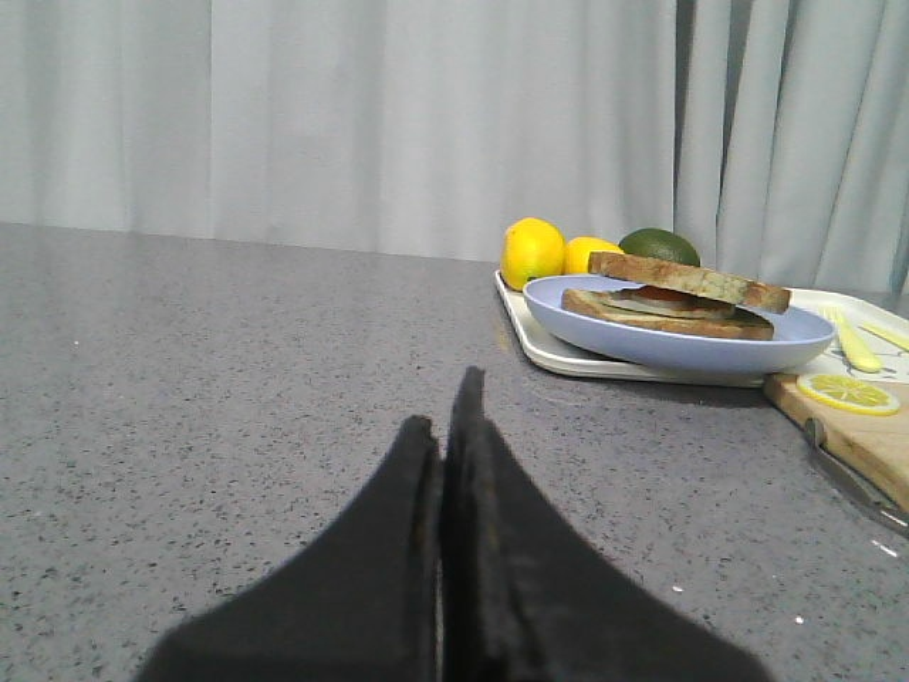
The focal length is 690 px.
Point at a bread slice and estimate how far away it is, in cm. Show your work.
Location: (705, 283)
Endpoints: (589, 257), (789, 301)
Apparent span = sqrt((789 - 589)^2 + (301 - 257)^2) = 205 px
Real span ≈ 14.1 cm
Depth = focal length * real span / apparent span = 690 * 14.1 / 205 = 47.5 cm
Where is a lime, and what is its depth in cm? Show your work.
Location: (651, 242)
Endpoints: (623, 237), (696, 251)
Apparent span = sqrt((696 - 623)^2 + (251 - 237)^2) = 74 px
Real span ≈ 6.9 cm
Depth = focal length * real span / apparent span = 690 * 6.9 / 74 = 64.3 cm
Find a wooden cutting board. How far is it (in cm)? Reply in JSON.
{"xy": [872, 444], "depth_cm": 37.4}
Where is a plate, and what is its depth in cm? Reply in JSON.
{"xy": [784, 354], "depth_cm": 43.8}
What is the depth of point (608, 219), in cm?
80.6
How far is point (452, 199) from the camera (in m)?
0.78
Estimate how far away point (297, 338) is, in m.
0.50
